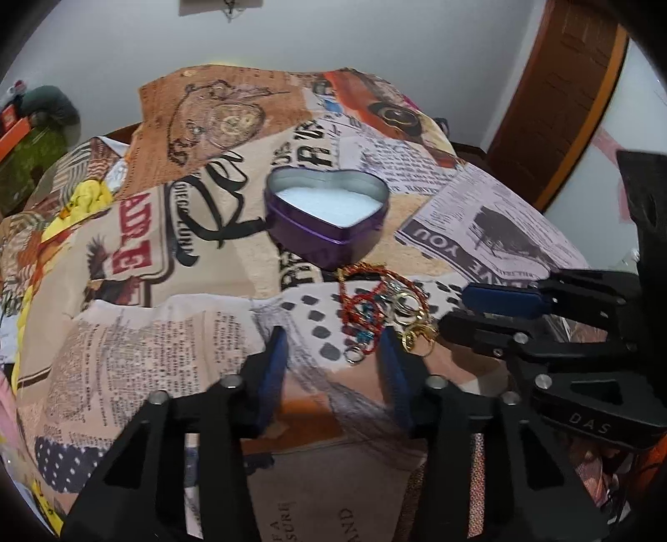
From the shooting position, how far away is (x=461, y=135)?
1.703 metres

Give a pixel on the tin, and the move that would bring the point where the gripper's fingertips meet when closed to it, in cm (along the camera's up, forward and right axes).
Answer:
[327, 235], offset (5.5, 2.5, -0.4)

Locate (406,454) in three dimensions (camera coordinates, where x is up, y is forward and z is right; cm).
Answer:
(-8.1, 8.6, 3.1)

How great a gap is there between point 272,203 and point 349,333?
10.4cm

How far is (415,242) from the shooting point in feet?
0.692

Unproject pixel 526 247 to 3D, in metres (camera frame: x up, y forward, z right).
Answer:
(0.024, 0.228, 0.218)

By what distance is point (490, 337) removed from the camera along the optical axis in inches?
3.99

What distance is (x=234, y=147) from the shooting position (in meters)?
0.421

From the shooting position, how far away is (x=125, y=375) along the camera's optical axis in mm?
99

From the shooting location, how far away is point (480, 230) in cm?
23.4

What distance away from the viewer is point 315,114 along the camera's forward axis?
16.50 inches

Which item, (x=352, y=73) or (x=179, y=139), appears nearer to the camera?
(x=179, y=139)

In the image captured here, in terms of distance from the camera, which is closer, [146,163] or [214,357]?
[214,357]

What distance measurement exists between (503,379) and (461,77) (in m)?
1.958

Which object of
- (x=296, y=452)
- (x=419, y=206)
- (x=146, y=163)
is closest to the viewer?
(x=296, y=452)

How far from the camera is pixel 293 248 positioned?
178 mm

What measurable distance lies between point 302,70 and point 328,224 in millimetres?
1397

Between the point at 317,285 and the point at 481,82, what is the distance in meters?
2.094
